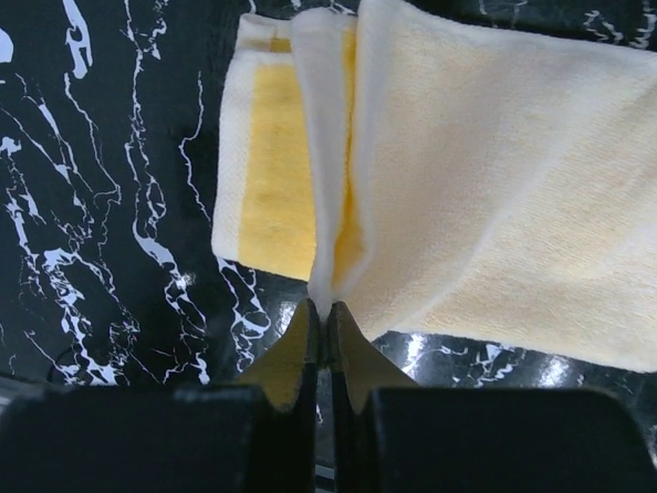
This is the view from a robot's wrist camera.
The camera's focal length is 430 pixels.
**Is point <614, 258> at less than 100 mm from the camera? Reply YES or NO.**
NO

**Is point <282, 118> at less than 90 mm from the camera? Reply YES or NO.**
NO

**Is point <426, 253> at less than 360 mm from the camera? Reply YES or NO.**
YES

